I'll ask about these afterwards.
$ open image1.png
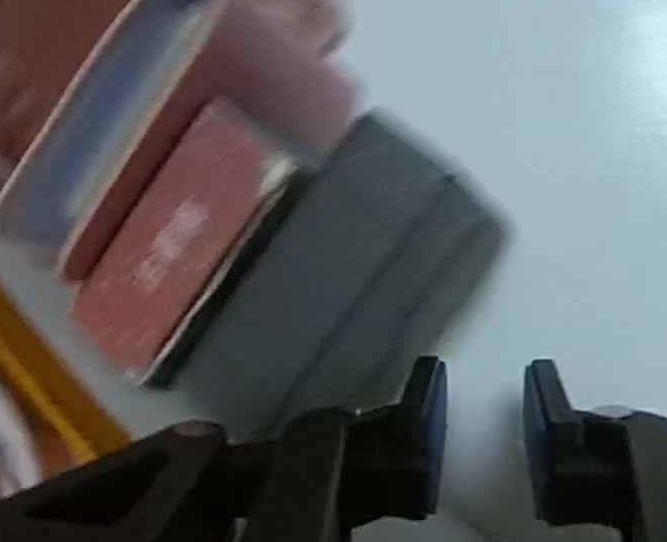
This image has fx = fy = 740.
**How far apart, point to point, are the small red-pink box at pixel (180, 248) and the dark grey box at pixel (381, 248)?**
It's about 39mm.

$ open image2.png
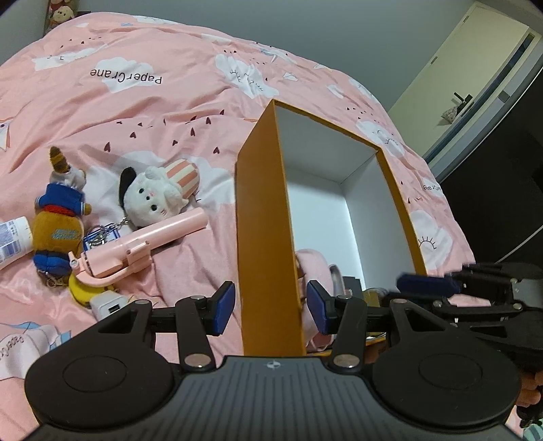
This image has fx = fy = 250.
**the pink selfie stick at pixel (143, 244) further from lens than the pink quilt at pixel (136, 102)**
No

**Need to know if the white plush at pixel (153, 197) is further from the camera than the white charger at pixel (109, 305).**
Yes

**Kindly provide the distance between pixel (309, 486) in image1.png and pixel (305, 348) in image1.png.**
Around 68mm, point to point.

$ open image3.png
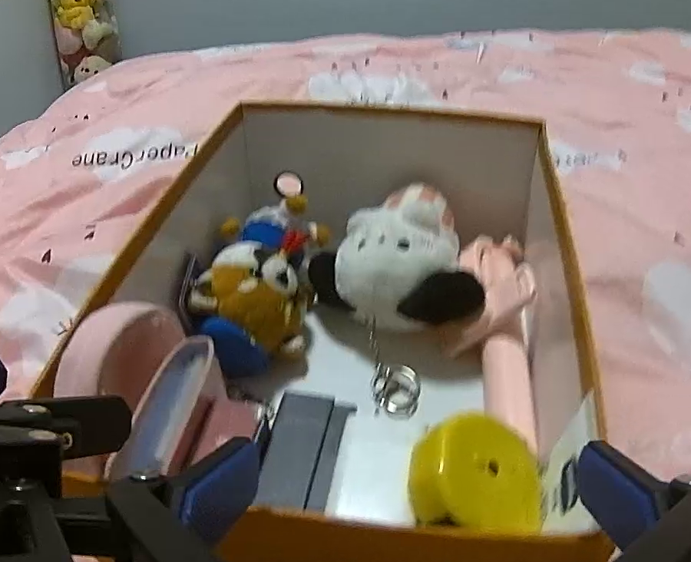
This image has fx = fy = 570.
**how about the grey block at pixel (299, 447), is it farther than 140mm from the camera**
Yes

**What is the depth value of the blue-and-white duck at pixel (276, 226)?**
The camera is 387mm from the blue-and-white duck at pixel (276, 226).

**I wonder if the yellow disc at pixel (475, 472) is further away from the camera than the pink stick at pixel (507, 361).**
No

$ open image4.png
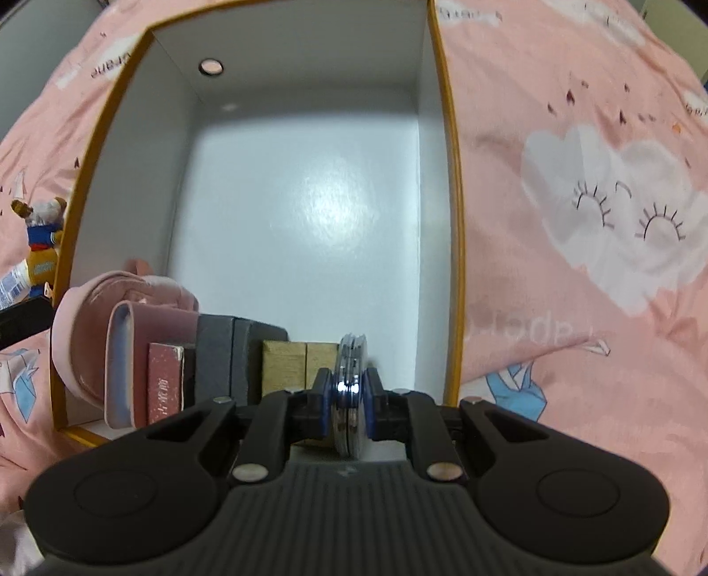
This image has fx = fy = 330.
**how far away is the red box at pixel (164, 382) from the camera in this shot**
That's 153mm.

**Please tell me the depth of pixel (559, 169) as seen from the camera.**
229mm, roughly.

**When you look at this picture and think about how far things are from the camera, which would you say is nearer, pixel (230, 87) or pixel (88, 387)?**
Pretty sure it's pixel (88, 387).

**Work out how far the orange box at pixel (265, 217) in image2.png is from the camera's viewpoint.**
About 253mm.

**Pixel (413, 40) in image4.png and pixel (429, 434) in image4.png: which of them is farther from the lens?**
That would be pixel (413, 40) in image4.png.

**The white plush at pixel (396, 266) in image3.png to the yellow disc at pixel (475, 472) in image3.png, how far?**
170mm

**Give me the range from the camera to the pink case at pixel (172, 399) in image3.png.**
Roughly 220mm.

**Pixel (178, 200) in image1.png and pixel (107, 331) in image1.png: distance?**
roughly 31mm

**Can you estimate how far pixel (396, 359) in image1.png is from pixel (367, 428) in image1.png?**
Roughly 48mm.

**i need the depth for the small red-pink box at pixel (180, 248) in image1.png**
146mm or so.

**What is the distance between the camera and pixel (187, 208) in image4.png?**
Somewhere near 265mm.

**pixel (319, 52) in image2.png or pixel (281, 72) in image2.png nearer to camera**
Pixel (281, 72) in image2.png, I think.

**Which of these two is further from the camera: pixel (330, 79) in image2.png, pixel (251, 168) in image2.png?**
pixel (330, 79) in image2.png

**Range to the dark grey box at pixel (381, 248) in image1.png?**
Around 146mm.

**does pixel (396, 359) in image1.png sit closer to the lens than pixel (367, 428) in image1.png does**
No

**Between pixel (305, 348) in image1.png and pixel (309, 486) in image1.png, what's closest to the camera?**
Pixel (309, 486) in image1.png is nearer the lens.

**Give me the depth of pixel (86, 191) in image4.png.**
Somewhere near 162mm.

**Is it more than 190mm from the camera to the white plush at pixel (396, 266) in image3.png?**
Yes

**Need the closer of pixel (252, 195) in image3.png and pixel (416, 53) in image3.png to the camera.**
Pixel (252, 195) in image3.png, I think.

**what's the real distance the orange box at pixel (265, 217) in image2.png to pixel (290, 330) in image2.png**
The distance is about 116mm.

